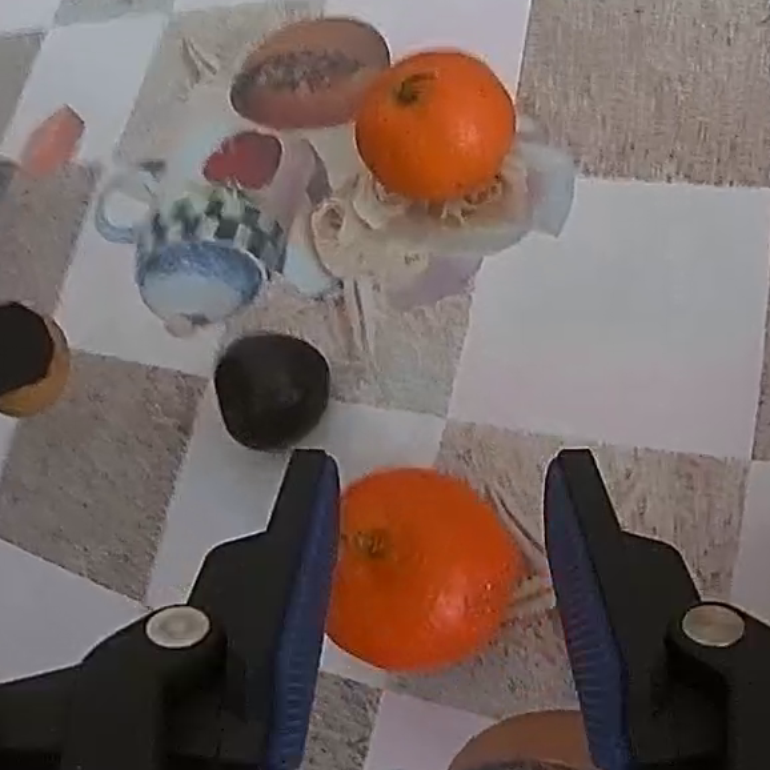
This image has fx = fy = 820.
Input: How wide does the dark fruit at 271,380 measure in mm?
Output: 26
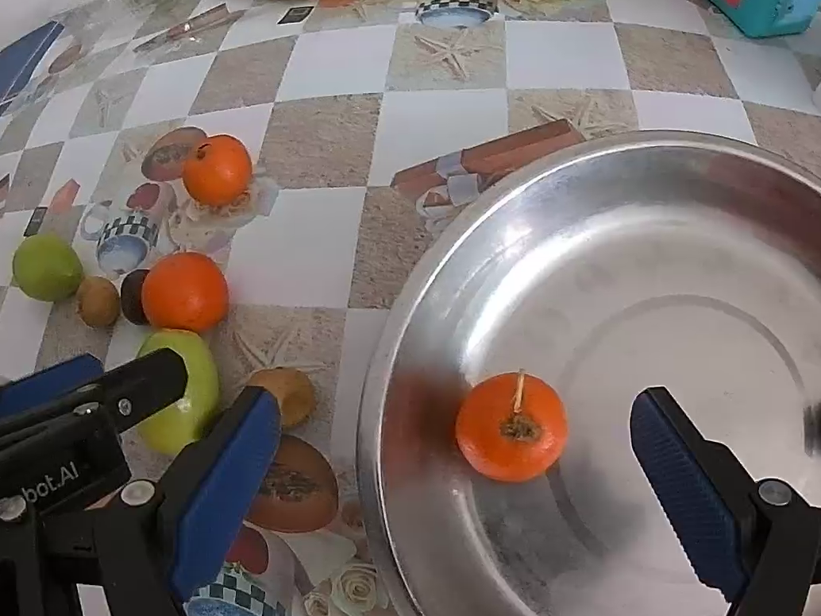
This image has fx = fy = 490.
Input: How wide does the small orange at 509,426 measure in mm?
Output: 36
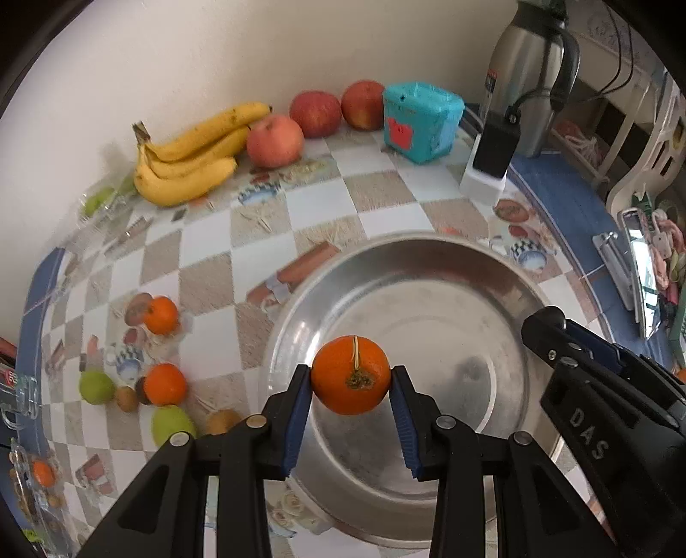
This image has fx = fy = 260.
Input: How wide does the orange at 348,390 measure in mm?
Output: 33
